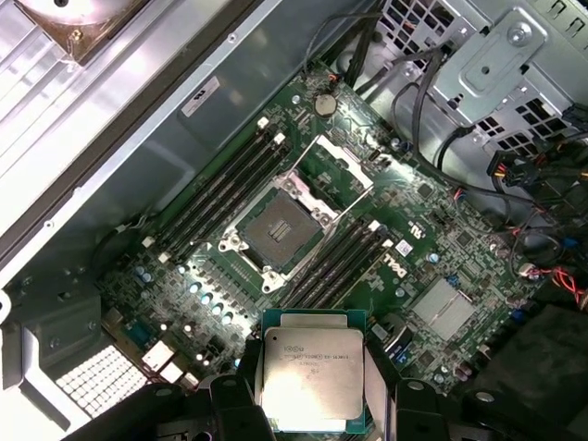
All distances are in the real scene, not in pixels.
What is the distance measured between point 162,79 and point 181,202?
16.4 cm

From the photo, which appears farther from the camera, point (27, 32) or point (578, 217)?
point (27, 32)

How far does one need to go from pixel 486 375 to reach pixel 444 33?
28.5 cm

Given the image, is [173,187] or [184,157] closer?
[184,157]

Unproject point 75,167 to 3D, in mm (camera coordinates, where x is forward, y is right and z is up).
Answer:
(188, -113, 27)

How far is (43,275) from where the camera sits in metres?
0.241

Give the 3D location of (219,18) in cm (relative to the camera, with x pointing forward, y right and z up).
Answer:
(19.2, -3.9, 10.6)

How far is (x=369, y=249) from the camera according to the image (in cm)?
33.5

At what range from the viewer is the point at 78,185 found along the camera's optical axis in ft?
0.621

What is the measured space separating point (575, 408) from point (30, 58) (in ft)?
1.779

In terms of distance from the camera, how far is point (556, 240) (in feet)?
1.069

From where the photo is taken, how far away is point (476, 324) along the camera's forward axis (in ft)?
1.119

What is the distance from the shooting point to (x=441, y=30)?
294mm

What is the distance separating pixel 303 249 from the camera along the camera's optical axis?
0.338 m

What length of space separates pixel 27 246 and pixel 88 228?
63 millimetres

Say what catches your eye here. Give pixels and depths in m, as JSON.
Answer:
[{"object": "cpu", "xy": [307, 381], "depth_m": 0.150}]

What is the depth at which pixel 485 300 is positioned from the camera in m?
0.342

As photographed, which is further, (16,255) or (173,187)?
(173,187)
